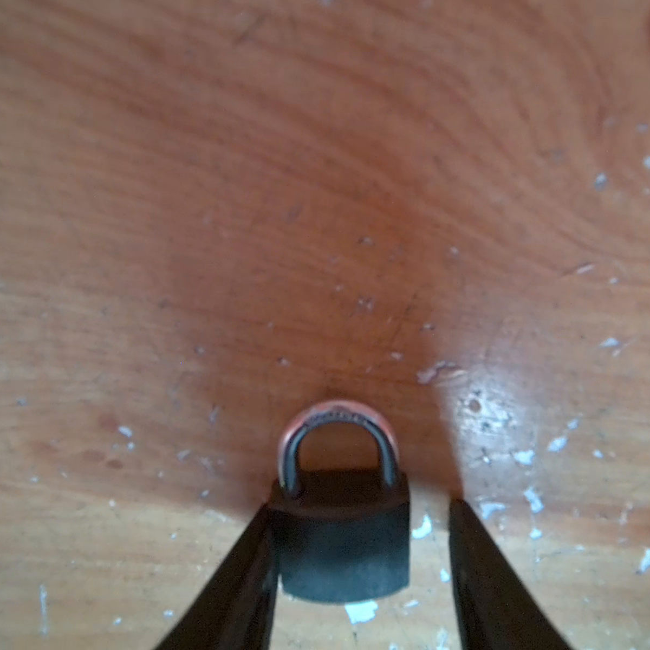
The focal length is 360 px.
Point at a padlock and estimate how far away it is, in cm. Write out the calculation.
Pixel: (340, 513)
Edge pixels: (339, 400), (339, 602)
Size in pixels = 602 − 400 = 202 px
Physical size ≈ 4.4 cm
Depth = focal length × physical size ÷ size in pixels = 360 × 4.4 ÷ 202 = 7.8 cm
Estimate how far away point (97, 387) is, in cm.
8.2
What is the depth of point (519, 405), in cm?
8.5
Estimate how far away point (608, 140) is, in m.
0.065
